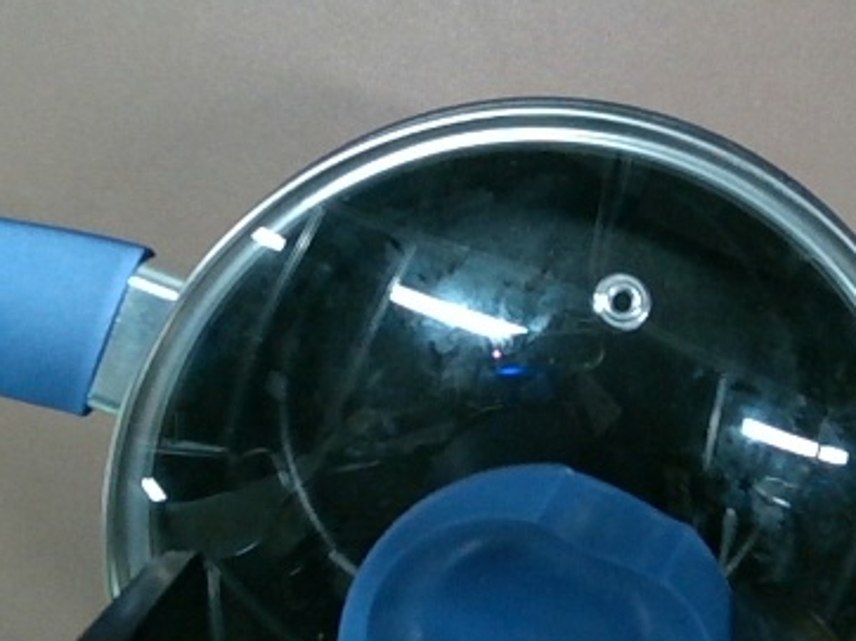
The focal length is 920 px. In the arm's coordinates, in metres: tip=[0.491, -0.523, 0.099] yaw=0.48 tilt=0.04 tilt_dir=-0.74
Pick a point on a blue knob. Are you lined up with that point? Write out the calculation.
Blue knob: at (540, 620)
Going straight down, the gripper lands at: (477, 574)
Error right in the picture ≈ 0.011 m
Error up in the picture ≈ 0.007 m, after correcting for the viewing angle (in raw pixels, the point is below the landing spot)
Picture right, in the arm's axes = (cos(yaw), sin(yaw)) = (cos(0.48), sin(0.48)) = (0.887, 0.462)
Picture up, in the arm's axes = (-sin(yaw), cos(yaw)) = (-0.462, 0.887)
Move = error right * picture right + error up * picture up = 0.011 * (0.887, 0.462) + 0.007 * (-0.462, 0.887) = (0.007, 0.011) m
Target = tip + move = (0.491, -0.523) + (0.007, 0.011) = (0.498, -0.512) m
Distance to move = sqrt(0.007^2 + 0.011^2) = 0.013 m
Lined up (within 0.02 m)? 0.013 < 0.02, so yes
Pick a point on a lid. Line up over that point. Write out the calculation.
Lid: at (552, 301)
Going straight down, the gripper lands at: (477, 574)
Error right in the picture ≈ 0.015 m
Error up in the picture ≈ 0.046 m
Picture right, in the arm's axes = (cos(yaw), sin(yaw)) = (cos(0.48), sin(0.48)) = (0.887, 0.462)
Picture up, in the arm's axes = (-sin(yaw), cos(yaw)) = (-0.462, 0.887)
Move = error right * picture right + error up * picture up = 0.015 * (0.887, 0.462) + 0.046 * (-0.462, 0.887) = (-0.008, 0.048) m
Target = tip + move = (0.491, -0.523) + (-0.008, 0.048) = (0.483, -0.475) m
Distance to move = sqrt((-0.008)^2 + 0.048^2) = 0.049 m
Lined up already (within 0.02 m)? 0.049 >= 0.02, so no
